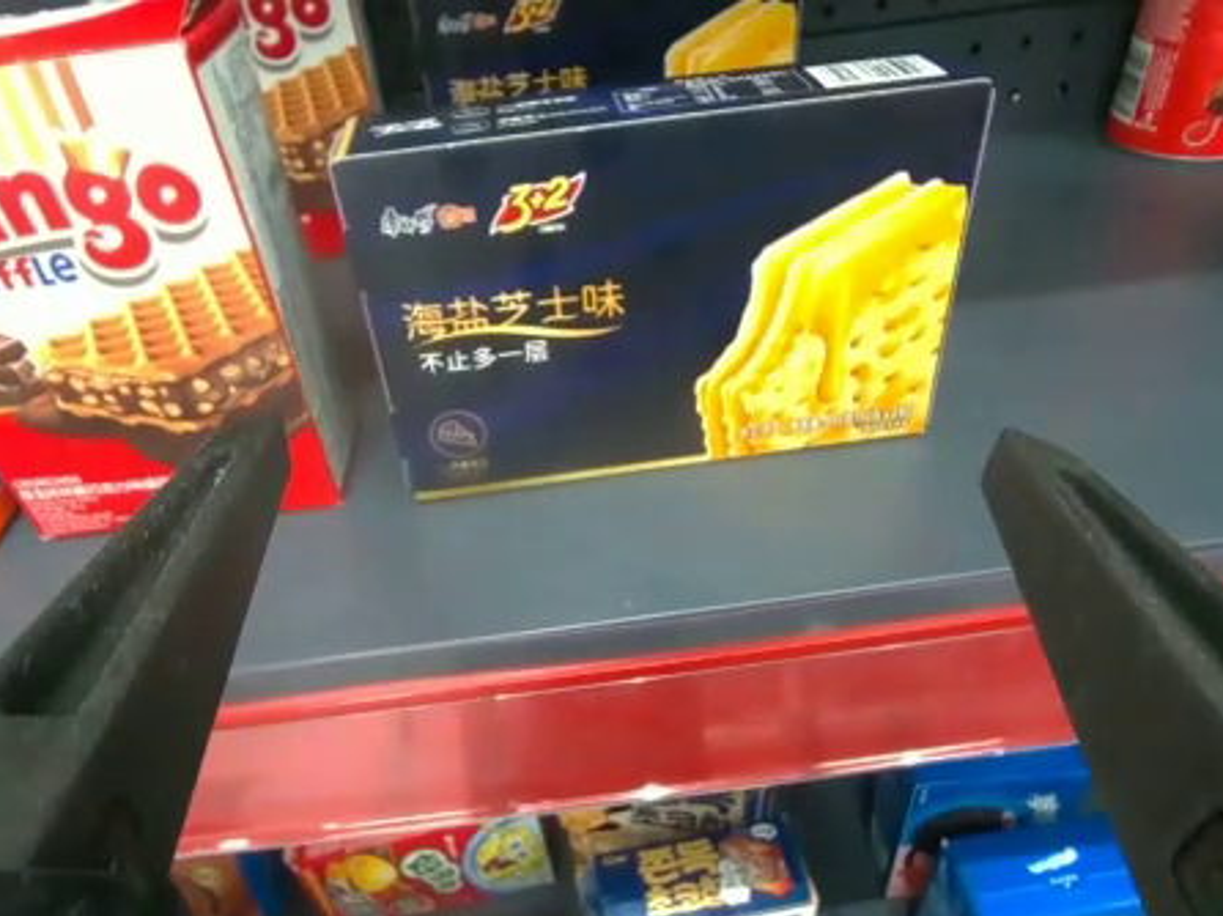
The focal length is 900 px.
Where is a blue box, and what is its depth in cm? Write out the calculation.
Position in the image: (659, 286)
Edges: (365, 315), (966, 234)
Span in pixels = √((966 - 365)² + (315 - 234)²) = 606 px
Real span ≈ 14.9 cm
Distance from the camera = focal length × real span / span in pixels = 900 × 14.9 / 606 = 22.1 cm
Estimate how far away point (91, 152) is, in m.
0.185
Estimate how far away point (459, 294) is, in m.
0.222
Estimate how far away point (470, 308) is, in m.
0.224
